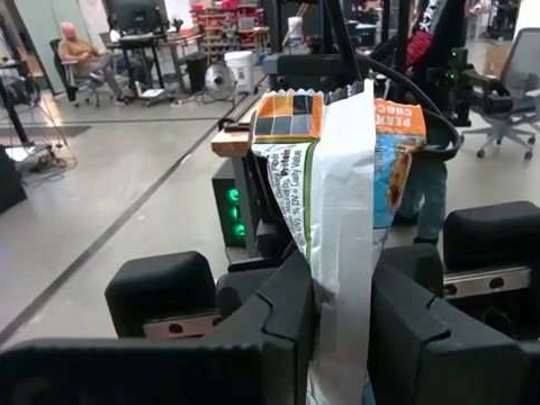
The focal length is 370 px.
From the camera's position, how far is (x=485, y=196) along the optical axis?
2447 mm

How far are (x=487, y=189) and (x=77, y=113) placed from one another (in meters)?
5.288

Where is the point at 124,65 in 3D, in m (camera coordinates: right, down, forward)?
(-2.112, -2.001, 5.568)

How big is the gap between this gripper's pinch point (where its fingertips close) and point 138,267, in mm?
99

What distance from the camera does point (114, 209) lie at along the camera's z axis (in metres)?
2.937

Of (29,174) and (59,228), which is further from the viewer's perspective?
(29,174)

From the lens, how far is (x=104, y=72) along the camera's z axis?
544.9cm

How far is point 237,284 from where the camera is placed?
14.4 cm

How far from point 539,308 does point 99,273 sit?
243.1 cm

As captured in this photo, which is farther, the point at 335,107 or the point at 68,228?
the point at 68,228

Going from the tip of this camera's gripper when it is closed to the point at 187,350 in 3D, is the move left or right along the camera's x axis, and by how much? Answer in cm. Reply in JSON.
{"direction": "left", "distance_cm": 2.9}

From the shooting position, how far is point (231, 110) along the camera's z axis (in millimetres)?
4871

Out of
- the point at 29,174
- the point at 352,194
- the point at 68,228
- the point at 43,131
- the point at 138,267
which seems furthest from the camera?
the point at 43,131

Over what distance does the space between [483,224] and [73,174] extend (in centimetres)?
397.1

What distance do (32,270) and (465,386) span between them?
9.195ft

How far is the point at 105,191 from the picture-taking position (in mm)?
3230

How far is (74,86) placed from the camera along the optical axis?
18.164ft

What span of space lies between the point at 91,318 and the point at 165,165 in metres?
1.885

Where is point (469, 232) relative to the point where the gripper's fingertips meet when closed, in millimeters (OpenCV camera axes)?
(64, -7, 40)

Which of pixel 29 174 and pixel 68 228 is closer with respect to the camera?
pixel 68 228

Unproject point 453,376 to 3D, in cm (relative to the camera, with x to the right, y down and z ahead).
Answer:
(2.5, 2.3, 4.6)

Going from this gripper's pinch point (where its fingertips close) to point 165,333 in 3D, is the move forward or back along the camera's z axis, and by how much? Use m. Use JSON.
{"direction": "forward", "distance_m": 0.059}

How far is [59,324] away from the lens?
6.412 feet

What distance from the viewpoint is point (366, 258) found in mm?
78

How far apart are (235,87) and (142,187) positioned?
8.675 ft

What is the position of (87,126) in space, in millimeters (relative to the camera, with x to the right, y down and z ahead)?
(-2347, -983, 4966)

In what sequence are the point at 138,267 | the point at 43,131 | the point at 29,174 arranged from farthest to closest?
the point at 43,131 → the point at 29,174 → the point at 138,267
